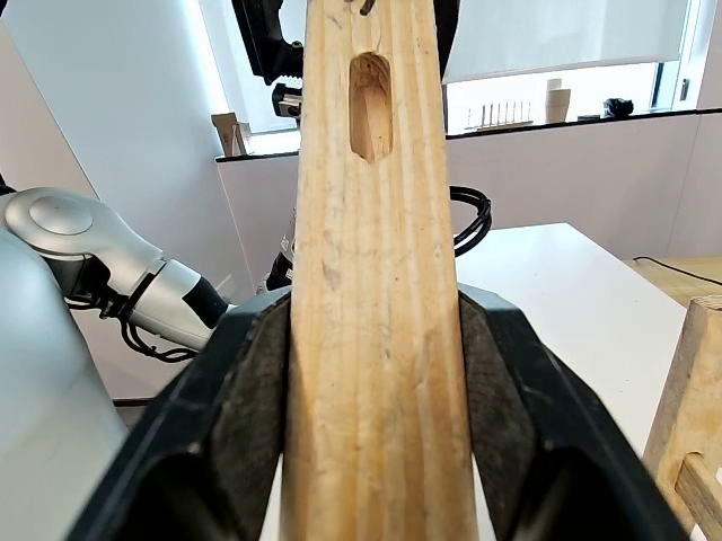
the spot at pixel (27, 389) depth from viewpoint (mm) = 230
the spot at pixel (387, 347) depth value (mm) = 79
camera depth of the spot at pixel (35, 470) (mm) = 220
